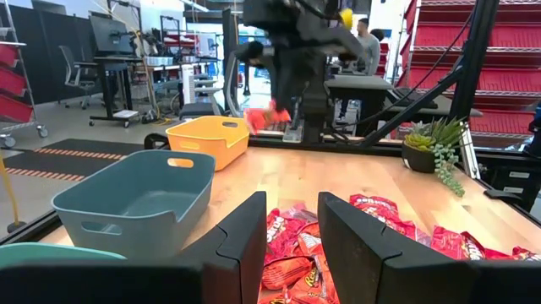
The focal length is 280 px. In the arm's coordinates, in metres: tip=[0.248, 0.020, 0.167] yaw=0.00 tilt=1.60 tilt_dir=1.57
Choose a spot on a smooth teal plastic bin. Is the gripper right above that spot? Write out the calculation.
Smooth teal plastic bin: at (138, 227)
Where the gripper would land: below the picture
Offset right in the picture ≈ -0.148 m
Offset up in the picture ≈ 0.145 m
Picture right, in the arm's axes = (cos(yaw), sin(yaw)) = (cos(0.00), sin(0.00)) = (1.000, 0.000)
Picture up, in the arm's axes = (-sin(yaw), cos(yaw)) = (0.000, 1.000)
Move = offset right * picture right + offset up * picture up = -0.148 * (1.000, 0.000) + 0.145 * (0.000, 1.000) = (-0.148, 0.145) m
Goal = tip + move = (0.248, 0.020) + (-0.148, 0.145) = (0.100, 0.165) m
Distance to move = sqrt((-0.148)^2 + 0.145^2) = 0.207 m
Lined up (within 0.02 m)? 0.207 >= 0.02, so no
